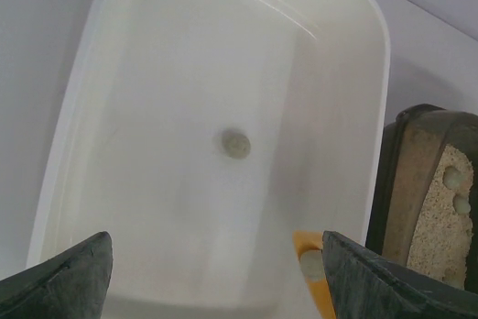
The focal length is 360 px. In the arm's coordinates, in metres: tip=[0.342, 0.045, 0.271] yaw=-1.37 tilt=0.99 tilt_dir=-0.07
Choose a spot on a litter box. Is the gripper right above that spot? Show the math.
Litter box: at (222, 119)
Spot straight below the gripper: (129, 226)
Offset right in the image ~ 0.108 m
Offset up in the image ~ 0.127 m
Image right, in the arm's axes = (cos(yaw), sin(yaw)) = (cos(-1.37), sin(-1.37)) = (0.199, -0.980)
Image up, in the arm's axes = (-sin(yaw), cos(yaw)) = (0.980, 0.199)
Move = offset right * image right + offset up * image up = 0.108 * (0.199, -0.980) + 0.127 * (0.980, 0.199) = (0.146, -0.081) m
Goal = tip + move = (0.342, 0.045) + (0.146, -0.081) = (0.488, -0.036) m
Length of the move = sqrt(0.146**2 + (-0.081)**2) = 0.167 m
Lined up (within 0.02 m)? 0.167 >= 0.02, so no
